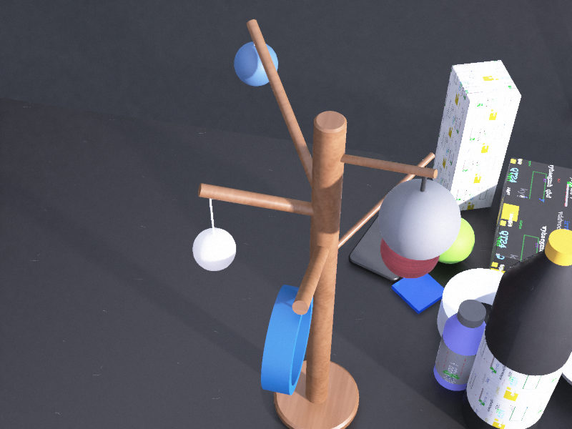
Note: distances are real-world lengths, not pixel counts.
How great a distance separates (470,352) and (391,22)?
198.1cm

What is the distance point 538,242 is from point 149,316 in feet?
1.70

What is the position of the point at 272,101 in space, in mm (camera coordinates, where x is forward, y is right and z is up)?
(2427, -42, 342)

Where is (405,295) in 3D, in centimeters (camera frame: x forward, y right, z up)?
(105.4, 15.7, -10.7)

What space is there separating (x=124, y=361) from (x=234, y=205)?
0.964 feet

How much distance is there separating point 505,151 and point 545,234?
12.6cm

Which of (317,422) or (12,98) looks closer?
(317,422)

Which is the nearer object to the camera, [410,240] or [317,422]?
[410,240]

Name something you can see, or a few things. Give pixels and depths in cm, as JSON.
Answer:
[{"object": "bottle", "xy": [460, 345], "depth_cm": 89.9}, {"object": "ball", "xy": [419, 219], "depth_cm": 62.1}]

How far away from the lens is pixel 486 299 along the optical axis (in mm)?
1047

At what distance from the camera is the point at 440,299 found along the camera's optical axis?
1.06 metres

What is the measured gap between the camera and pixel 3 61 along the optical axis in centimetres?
256.5

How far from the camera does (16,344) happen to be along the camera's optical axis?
3.318 ft

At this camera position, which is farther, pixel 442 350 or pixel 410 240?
pixel 442 350

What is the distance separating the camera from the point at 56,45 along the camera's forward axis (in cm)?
262.4

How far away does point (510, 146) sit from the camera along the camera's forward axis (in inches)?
90.19

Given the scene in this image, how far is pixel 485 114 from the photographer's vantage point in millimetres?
1031

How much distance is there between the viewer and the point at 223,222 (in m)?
1.15
